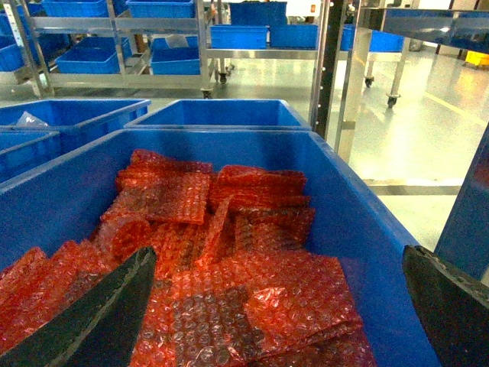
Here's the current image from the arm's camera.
<question>Work out how far left or right the large blue plastic bin at pixel (x=361, y=228) is from the claw. In inches, please. Tell me briefly.</question>
<answer>Best guess: 3.3 in to the right.</answer>
<question>What is the distance between the camera and the large blue plastic bin at pixel (x=361, y=228) in inches? Answer in a sentence.</question>
<answer>It's 10.4 in away.</answer>
